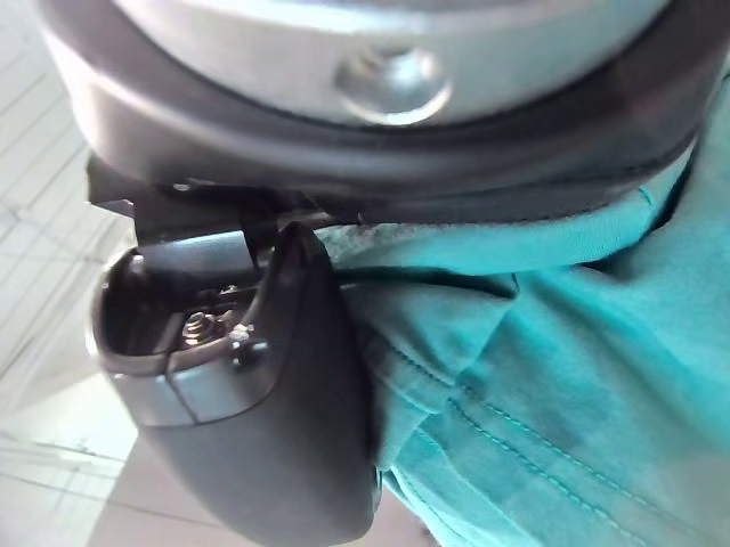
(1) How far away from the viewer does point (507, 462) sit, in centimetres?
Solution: 8.6 centimetres.
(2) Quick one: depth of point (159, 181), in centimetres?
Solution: 6.2 centimetres.
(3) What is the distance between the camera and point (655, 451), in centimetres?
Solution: 8.0 centimetres.
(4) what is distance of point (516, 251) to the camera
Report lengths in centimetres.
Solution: 7.8 centimetres.
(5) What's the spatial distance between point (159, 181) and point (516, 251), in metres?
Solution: 0.074 metres.
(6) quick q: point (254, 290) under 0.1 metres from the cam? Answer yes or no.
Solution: Yes.
